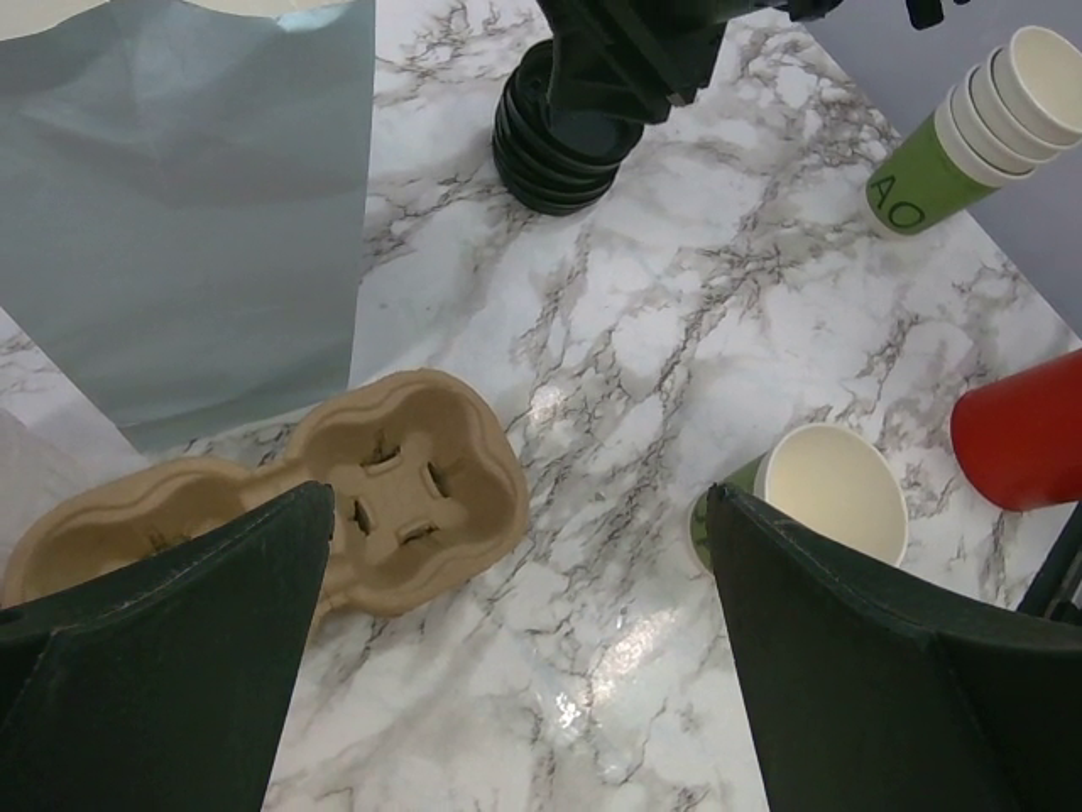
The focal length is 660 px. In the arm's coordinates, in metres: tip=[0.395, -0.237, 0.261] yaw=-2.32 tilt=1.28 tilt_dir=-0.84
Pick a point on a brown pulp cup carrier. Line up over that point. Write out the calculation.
Brown pulp cup carrier: at (415, 455)
Spot straight below the gripper: (415, 591)
Gap right in the picture ≈ -0.002 m
Gap up in the picture ≈ 0.075 m
Picture right, in the arm's axes = (cos(yaw), sin(yaw)) = (cos(-2.32), sin(-2.32)) = (-0.681, -0.732)
Picture up, in the arm's axes = (-sin(yaw), cos(yaw)) = (0.732, -0.681)
Move = gap right × picture right + gap up × picture up = -0.002 × (-0.681, -0.732) + 0.075 × (0.732, -0.681) = (0.056, -0.050) m
New position = tip + move = (0.395, -0.237) + (0.056, -0.050) = (0.451, -0.287) m
Length of the move = √(0.056² + (-0.050)²) = 0.075 m
Lined up before the move (within 0.02 m)? 0.075 ≥ 0.02, so no
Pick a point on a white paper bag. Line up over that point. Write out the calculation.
White paper bag: at (186, 142)
Spot straight below the gripper: (415, 591)
Gap right in the picture ≈ -0.085 m
Gap up in the picture ≈ 0.085 m
Picture right, in the arm's axes = (cos(yaw), sin(yaw)) = (cos(-2.32), sin(-2.32)) = (-0.681, -0.732)
Picture up, in the arm's axes = (-sin(yaw), cos(yaw)) = (0.732, -0.681)
Move = gap right × picture right + gap up × picture up = -0.085 × (-0.681, -0.732) + 0.085 × (0.732, -0.681) = (0.120, 0.004) m
New position = tip + move = (0.395, -0.237) + (0.120, 0.004) = (0.515, -0.233) m
Length of the move = √(0.120² + 0.004²) = 0.120 m
Lined up before the move (within 0.02 m)? 0.120 ≥ 0.02, so no
